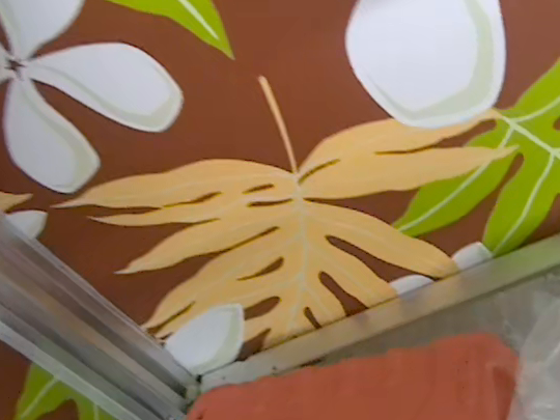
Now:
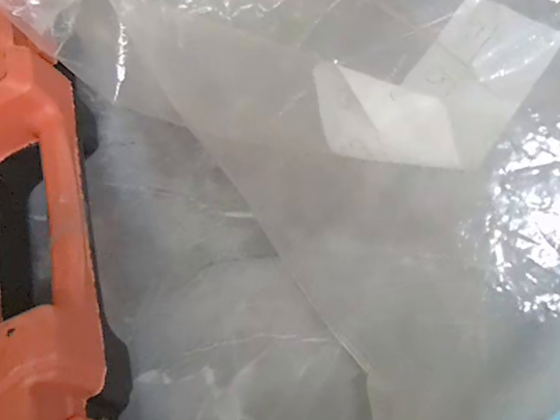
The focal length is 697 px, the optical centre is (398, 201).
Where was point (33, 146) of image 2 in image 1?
out of view
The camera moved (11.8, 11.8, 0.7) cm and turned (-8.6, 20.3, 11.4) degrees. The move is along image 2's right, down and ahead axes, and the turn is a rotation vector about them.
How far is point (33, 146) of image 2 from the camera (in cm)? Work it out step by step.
Same point in image 1: out of view, so can't triangulate
Depth ~ 31.1 cm
